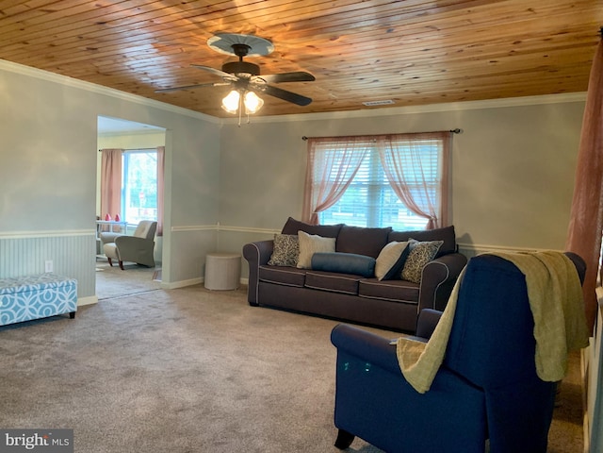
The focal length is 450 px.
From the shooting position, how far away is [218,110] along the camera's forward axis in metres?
6.07

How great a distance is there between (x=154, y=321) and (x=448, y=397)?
3313 millimetres

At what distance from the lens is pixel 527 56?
11.2ft

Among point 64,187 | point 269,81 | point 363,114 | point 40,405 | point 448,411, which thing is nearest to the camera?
point 448,411

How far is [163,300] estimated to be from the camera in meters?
5.32

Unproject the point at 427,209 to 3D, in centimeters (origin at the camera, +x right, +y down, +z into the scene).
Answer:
(145, -20, 521)

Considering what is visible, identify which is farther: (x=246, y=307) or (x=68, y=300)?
(x=246, y=307)

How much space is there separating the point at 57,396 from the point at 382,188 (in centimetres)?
404

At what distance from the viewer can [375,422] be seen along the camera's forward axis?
81.8 inches

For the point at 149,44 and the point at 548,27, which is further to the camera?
the point at 149,44

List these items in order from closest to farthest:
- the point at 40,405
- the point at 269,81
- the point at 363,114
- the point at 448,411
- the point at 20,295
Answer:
the point at 448,411 < the point at 40,405 < the point at 269,81 < the point at 20,295 < the point at 363,114

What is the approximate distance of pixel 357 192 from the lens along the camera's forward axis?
5.73m

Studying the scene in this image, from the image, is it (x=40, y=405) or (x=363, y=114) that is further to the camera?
(x=363, y=114)

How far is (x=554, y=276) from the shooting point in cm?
179

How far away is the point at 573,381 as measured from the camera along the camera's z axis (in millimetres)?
3283

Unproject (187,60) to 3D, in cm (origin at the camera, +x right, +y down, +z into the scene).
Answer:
(-96, -140, 384)

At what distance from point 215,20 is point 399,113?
2.99 metres

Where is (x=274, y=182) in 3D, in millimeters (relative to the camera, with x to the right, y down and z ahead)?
(-372, -608, 6273)

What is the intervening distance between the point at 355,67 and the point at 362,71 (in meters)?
0.13

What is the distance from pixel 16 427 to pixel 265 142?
4654 mm

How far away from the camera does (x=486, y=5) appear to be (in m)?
2.59

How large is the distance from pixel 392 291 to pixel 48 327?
320 cm

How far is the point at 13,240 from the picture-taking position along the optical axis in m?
4.30
